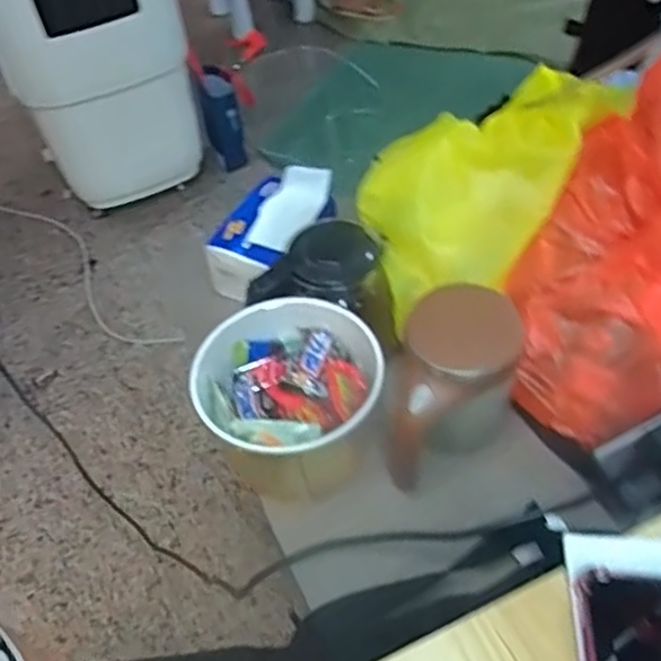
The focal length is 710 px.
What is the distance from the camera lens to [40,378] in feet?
4.54

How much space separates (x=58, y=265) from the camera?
1.58 metres

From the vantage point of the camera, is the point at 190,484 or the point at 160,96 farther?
the point at 160,96

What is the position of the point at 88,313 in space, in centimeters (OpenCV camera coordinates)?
(-50.9, -3.7, 148.6)

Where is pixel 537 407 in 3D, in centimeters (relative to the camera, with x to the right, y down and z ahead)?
(17.6, 6.6, 59.9)

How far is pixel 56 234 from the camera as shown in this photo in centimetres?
163.9

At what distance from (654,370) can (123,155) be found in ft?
4.04

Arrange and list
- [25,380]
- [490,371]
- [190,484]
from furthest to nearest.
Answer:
[25,380]
[190,484]
[490,371]

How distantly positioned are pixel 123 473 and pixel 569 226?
35.71 inches

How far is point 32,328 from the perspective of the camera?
1.48 m

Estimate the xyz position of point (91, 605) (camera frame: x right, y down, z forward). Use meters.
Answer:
(-0.372, 0.428, 1.100)

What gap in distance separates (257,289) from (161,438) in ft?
2.42

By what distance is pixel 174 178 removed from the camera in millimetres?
1619

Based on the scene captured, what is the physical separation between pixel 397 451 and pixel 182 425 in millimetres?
797

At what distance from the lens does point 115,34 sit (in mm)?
1324

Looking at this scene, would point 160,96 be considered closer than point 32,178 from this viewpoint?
Yes

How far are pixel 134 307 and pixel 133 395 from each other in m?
0.22

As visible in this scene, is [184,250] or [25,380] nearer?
[25,380]

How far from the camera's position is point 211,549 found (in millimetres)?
1154

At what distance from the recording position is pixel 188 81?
57.13 inches

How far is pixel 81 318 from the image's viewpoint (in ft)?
4.86

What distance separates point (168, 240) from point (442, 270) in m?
1.08

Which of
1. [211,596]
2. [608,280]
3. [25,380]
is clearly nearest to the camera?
[608,280]
